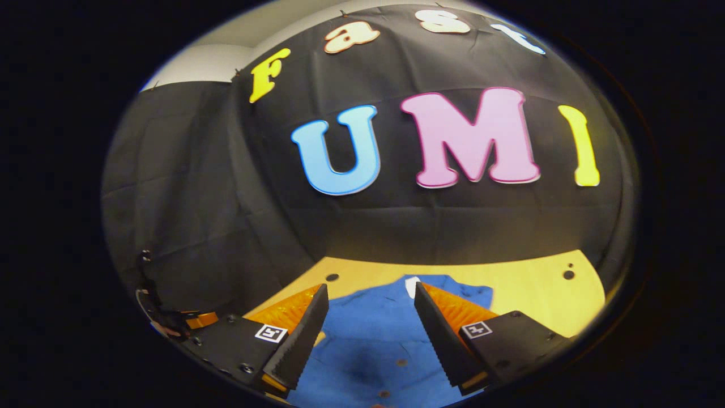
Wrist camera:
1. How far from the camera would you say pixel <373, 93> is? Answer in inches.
17.3 in
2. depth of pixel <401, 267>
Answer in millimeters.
648 mm
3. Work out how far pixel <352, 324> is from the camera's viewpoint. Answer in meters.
0.386 m
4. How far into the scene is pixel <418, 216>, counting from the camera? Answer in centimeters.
54.3 cm
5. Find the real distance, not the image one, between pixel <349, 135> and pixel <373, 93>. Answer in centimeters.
16.9 cm
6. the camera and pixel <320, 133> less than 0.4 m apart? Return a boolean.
false
